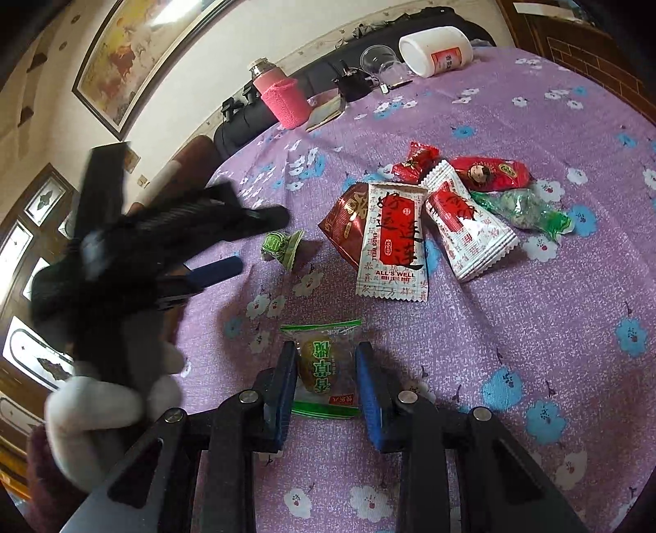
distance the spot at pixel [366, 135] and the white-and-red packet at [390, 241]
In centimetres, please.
approximately 20.0 centimetres
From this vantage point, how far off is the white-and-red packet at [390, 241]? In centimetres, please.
approximately 13.6 centimetres
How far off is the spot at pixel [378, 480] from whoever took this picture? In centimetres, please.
approximately 8.7 centimetres
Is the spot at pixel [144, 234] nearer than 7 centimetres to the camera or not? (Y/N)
N
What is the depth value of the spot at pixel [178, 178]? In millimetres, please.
approximately 1370 millimetres
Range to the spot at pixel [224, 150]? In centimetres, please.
approximately 147.1 centimetres
